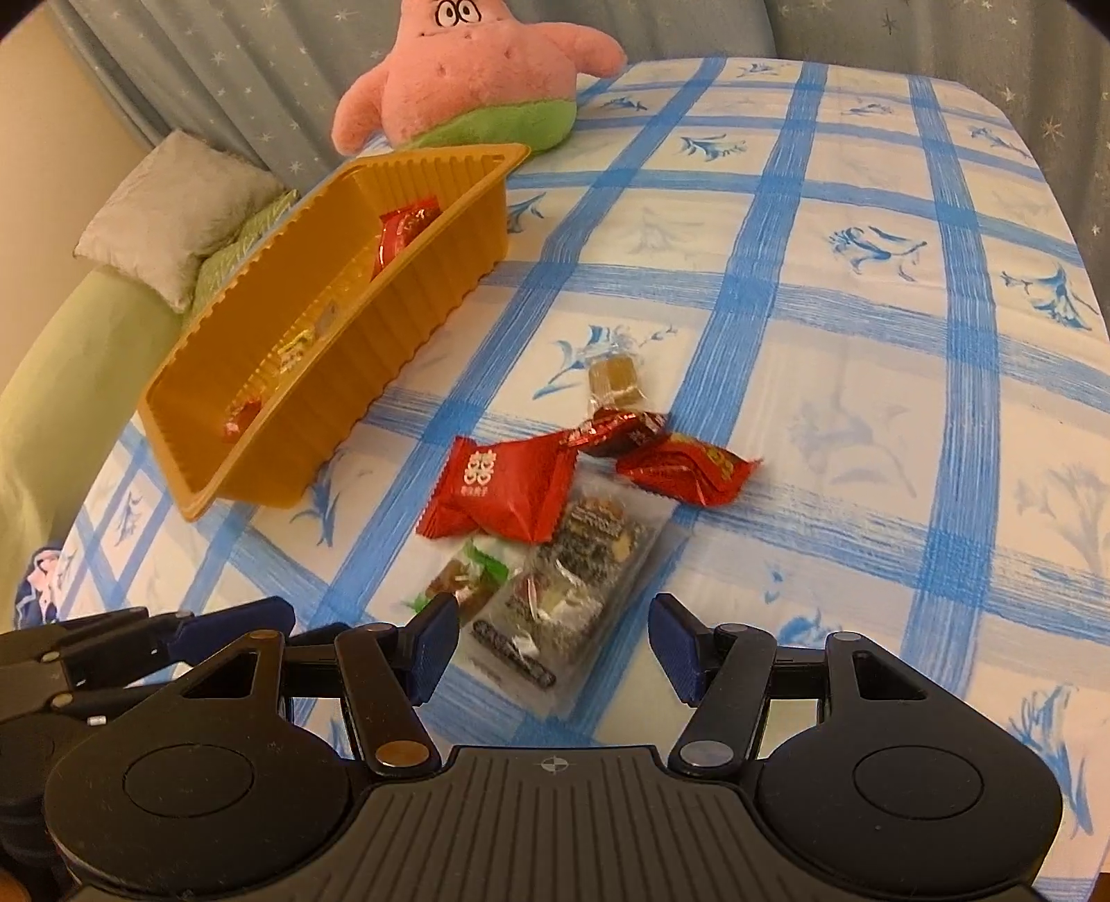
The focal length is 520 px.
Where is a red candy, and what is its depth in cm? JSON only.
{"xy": [506, 490], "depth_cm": 19.1}
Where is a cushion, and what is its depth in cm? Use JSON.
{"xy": [186, 198], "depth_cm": 85.6}
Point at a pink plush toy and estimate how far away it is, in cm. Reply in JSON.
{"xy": [468, 73], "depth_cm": 28.9}
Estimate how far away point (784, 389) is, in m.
0.201
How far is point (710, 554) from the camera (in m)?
0.179
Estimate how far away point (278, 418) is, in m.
0.220
